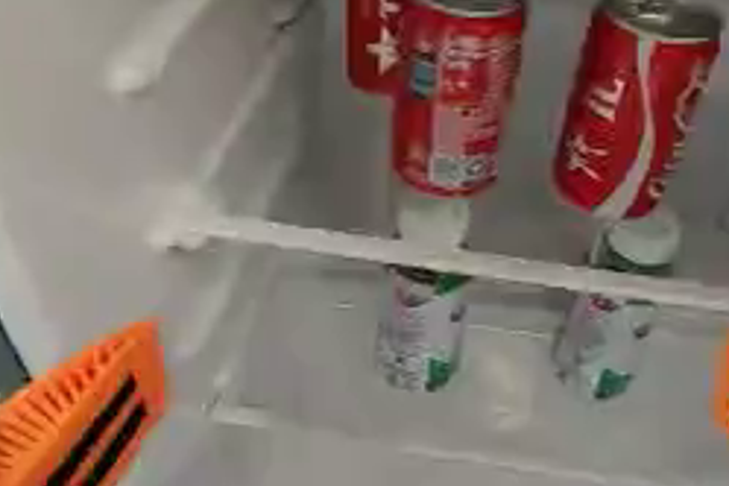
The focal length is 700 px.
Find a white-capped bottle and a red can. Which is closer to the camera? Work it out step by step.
White-capped bottle: pixel (601, 341), depth ≈ 43.4 cm
Red can: pixel (651, 42), depth ≈ 29.1 cm
Comparison: 29.1 < 43.4
Answer: red can
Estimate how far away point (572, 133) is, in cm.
33.9
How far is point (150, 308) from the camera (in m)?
0.318
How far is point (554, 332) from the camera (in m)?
0.522
